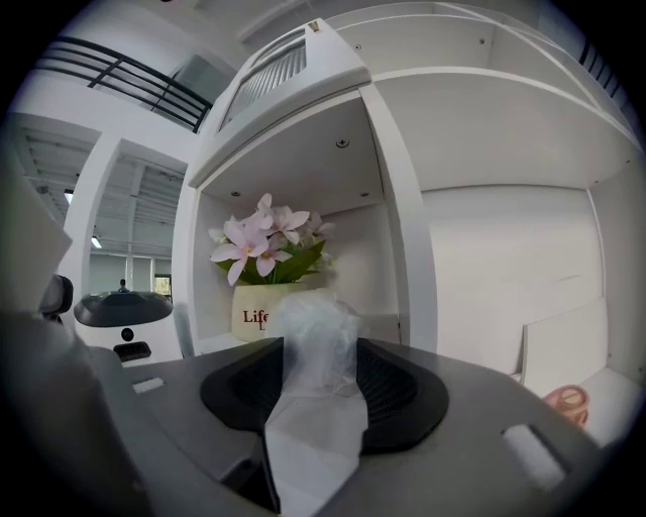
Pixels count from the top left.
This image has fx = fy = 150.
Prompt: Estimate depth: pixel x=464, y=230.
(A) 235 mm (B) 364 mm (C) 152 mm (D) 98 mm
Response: A

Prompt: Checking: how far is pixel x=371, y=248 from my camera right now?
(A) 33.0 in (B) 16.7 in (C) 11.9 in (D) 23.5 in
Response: C

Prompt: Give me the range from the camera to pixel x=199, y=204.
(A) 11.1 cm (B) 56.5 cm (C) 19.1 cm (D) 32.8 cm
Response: C

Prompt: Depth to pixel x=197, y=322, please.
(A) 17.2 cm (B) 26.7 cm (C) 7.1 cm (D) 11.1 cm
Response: A

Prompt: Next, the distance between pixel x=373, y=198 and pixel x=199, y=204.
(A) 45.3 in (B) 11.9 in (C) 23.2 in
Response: B

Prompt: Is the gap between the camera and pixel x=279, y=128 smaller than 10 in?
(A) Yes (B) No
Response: A

